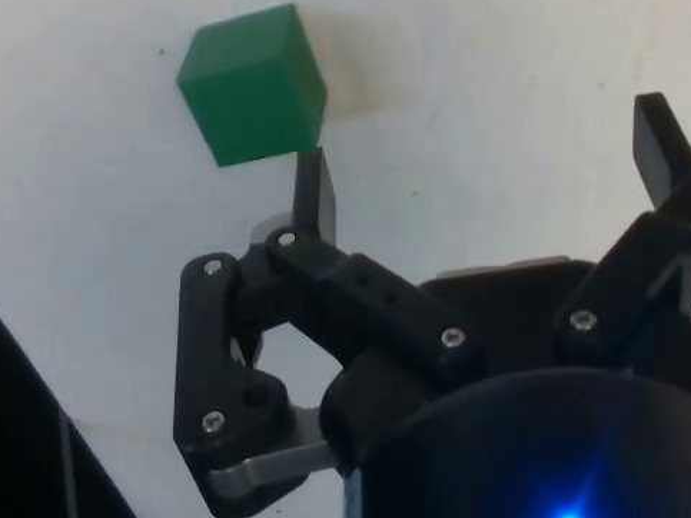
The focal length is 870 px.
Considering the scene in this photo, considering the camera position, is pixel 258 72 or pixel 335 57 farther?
pixel 335 57

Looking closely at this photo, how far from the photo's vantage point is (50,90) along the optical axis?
1.472 ft

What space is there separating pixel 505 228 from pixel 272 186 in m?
0.131

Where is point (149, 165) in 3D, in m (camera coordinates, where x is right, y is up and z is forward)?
(-0.106, 0.051, 0.474)

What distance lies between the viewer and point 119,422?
24.87 inches

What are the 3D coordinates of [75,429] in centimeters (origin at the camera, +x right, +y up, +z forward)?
(-19.8, -12.5, 64.3)

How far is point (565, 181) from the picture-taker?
458 mm

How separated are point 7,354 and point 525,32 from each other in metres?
0.405

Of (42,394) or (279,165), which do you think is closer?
(279,165)

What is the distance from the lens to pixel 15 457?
2.412ft

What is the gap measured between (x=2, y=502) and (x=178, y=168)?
17.26 inches

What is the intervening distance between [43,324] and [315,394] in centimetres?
18.3

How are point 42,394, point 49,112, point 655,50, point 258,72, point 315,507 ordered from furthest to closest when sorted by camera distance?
1. point 315,507
2. point 42,394
3. point 49,112
4. point 655,50
5. point 258,72

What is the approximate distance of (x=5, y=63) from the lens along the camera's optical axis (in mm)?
441

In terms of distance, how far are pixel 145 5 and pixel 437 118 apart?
0.494 ft

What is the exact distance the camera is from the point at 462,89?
427mm

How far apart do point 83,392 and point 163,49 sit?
0.937ft

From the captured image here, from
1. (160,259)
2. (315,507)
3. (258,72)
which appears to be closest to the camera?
(258,72)

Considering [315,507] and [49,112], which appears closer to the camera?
[49,112]

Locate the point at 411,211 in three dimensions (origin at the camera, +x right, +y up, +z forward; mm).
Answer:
(36, 27, 479)

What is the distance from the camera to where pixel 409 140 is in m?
0.449

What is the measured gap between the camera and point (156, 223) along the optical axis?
0.502 meters

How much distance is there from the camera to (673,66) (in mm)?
410
